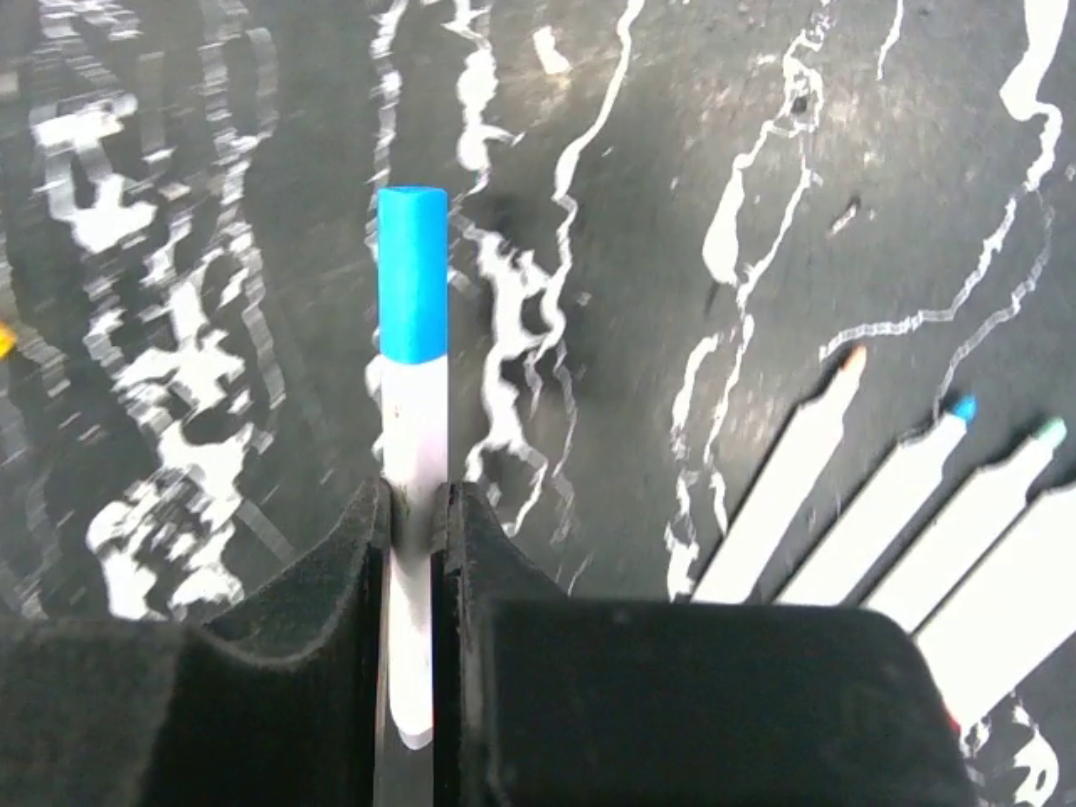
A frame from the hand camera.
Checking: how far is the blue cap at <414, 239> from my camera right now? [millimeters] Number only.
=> 126
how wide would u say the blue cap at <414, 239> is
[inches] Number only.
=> 0.5
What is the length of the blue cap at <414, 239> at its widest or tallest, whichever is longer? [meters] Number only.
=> 0.031
